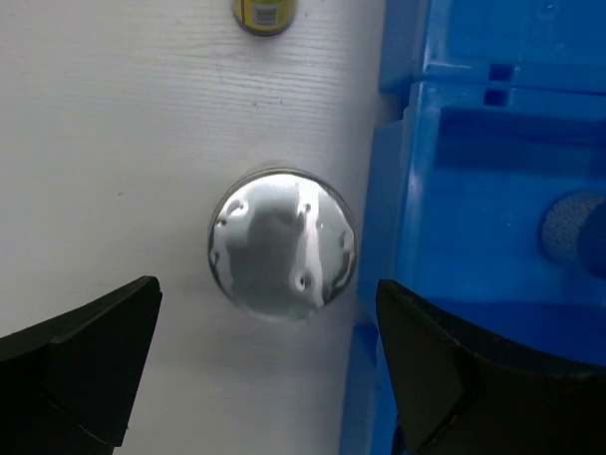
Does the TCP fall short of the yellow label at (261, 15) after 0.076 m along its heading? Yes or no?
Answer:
Yes.
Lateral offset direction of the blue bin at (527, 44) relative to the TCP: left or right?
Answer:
Right.
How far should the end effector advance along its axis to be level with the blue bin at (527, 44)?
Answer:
About 99 mm.
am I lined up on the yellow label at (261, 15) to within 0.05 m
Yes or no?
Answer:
Yes.
